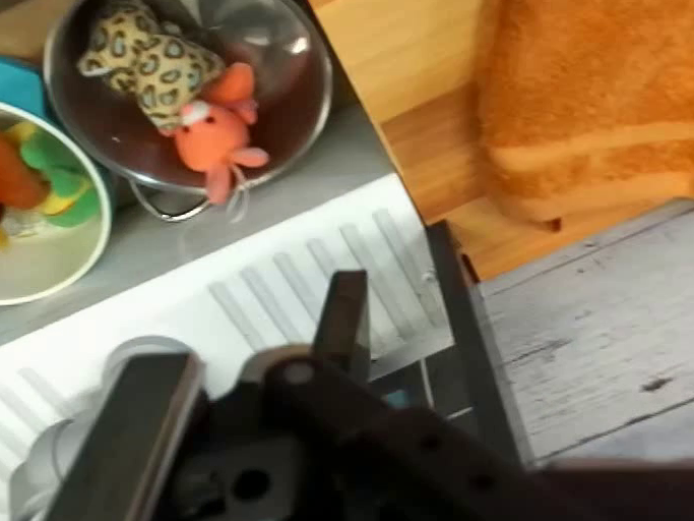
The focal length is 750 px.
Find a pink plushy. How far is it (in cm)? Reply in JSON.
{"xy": [211, 139], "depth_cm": 38.4}
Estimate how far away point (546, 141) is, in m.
0.325
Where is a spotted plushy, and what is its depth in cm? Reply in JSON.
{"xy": [154, 61], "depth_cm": 36.4}
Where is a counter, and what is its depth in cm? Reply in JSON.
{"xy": [403, 41], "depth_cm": 32.5}
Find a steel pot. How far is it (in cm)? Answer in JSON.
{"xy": [276, 51], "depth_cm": 40.2}
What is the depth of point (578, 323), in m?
0.356
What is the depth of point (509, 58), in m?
0.313
